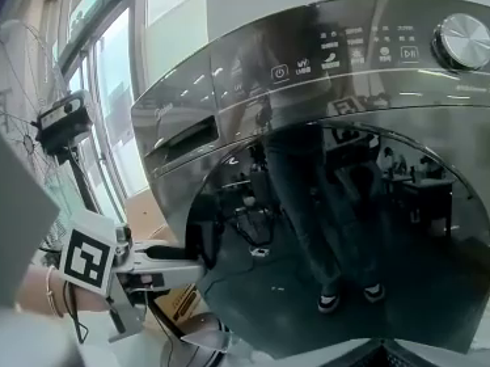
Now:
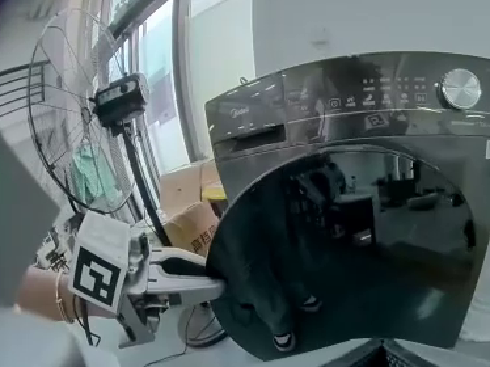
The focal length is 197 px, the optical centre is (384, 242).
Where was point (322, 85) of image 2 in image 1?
[261, 57]
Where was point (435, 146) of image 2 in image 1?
[433, 122]
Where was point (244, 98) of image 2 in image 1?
[168, 98]
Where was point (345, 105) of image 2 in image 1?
[295, 72]
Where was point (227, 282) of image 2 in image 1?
moved
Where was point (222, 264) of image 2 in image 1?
moved
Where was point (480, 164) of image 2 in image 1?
out of view
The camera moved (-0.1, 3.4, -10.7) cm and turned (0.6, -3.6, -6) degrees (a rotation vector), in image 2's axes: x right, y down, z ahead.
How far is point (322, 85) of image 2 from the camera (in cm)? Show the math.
In image 1: (261, 57)
Lens distortion: too large to triangulate
Depth by eye ≈ 25.6 cm
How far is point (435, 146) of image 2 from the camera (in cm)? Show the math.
In image 1: (433, 122)
Lens distortion: too large to triangulate
Depth by eye ≈ 30.5 cm
